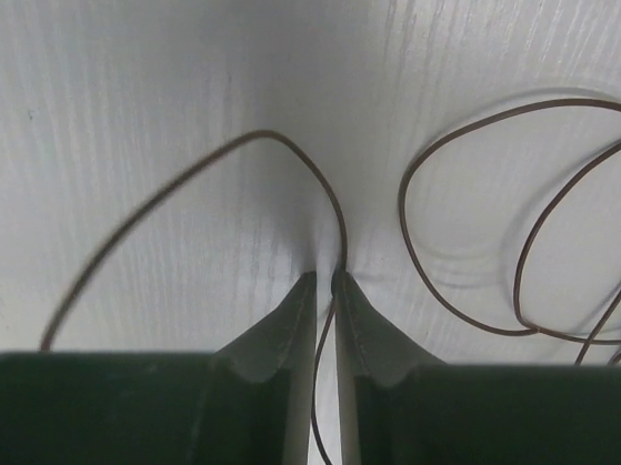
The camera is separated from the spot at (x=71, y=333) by 0.171 meters.
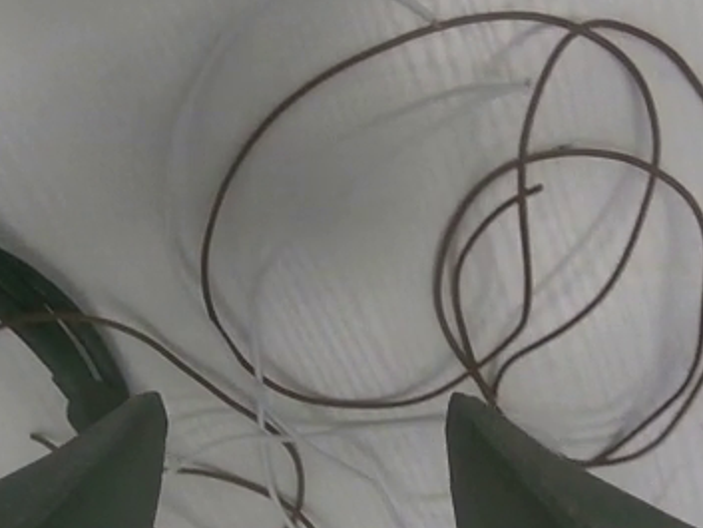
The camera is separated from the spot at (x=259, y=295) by 0.210 meters.
